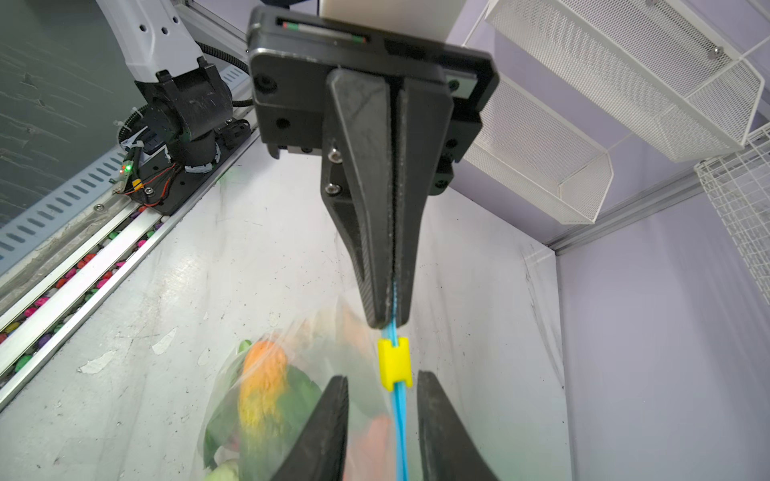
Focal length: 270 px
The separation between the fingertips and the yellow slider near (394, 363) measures 0.013 metres.
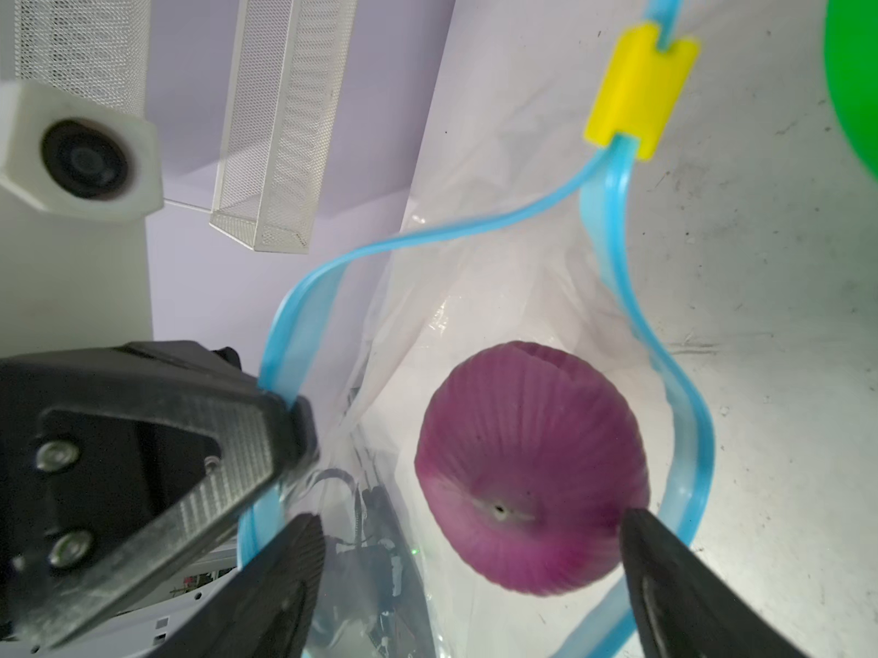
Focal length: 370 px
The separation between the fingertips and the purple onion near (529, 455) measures 0.024 metres.
